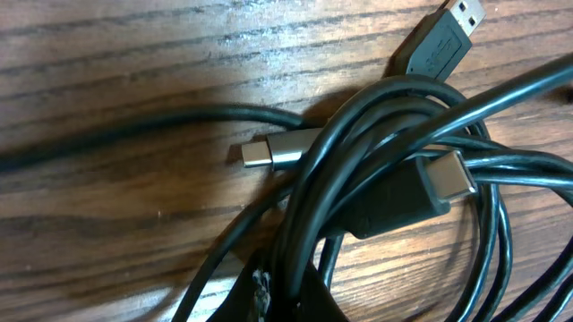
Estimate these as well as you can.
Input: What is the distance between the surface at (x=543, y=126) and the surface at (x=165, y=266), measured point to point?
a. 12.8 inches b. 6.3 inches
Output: b.
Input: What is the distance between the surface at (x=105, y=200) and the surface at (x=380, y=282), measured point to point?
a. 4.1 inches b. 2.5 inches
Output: a.
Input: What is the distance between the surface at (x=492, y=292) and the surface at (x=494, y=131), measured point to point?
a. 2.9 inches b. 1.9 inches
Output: a.
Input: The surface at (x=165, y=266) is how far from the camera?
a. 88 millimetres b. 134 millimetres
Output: a.
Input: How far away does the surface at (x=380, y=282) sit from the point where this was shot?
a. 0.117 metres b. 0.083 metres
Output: a.
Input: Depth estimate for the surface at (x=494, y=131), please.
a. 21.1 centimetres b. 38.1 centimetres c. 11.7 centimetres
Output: c.
